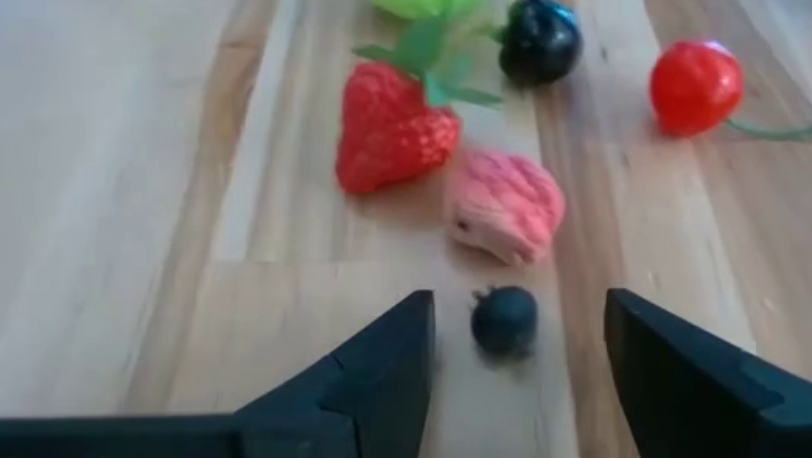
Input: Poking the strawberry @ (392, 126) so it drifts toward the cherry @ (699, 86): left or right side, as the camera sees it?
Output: left
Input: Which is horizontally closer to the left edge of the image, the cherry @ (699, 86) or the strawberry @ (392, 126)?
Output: the strawberry
